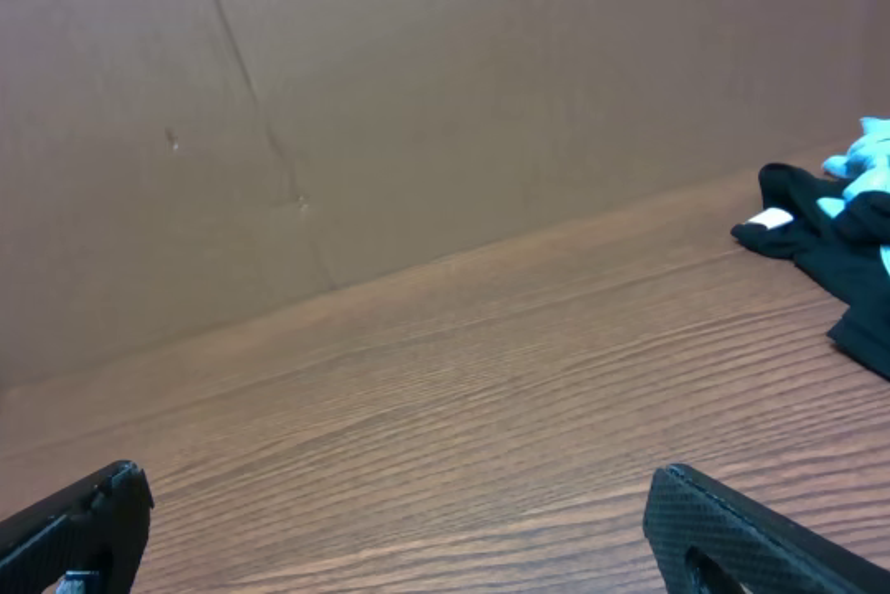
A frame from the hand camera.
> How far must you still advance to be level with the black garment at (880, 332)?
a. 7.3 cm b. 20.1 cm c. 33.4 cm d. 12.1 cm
b
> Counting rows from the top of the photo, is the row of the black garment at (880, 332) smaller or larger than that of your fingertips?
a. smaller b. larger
a
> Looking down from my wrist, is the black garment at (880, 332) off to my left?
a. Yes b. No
b
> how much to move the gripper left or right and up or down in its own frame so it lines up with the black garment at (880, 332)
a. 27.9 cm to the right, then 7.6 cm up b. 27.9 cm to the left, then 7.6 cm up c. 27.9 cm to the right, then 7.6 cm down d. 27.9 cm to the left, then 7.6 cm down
c
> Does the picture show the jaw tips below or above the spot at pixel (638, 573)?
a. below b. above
b
